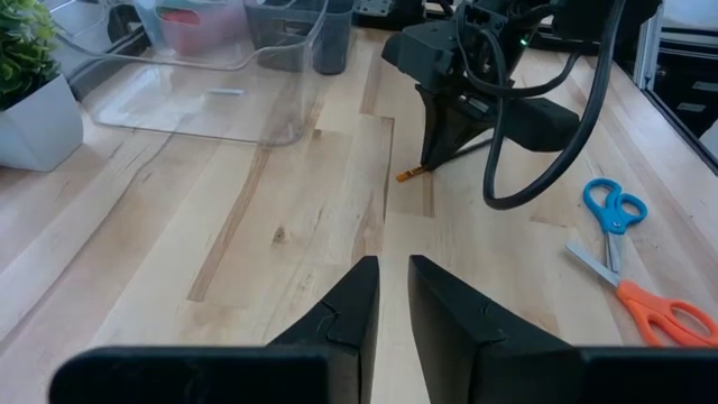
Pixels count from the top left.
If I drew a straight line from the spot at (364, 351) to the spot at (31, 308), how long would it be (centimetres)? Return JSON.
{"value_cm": 28.4}
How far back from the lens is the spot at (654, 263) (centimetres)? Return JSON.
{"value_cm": 30.3}
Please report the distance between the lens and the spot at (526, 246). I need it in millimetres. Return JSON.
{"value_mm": 306}
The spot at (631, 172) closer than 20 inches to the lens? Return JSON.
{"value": true}
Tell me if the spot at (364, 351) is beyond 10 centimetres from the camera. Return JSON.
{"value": false}
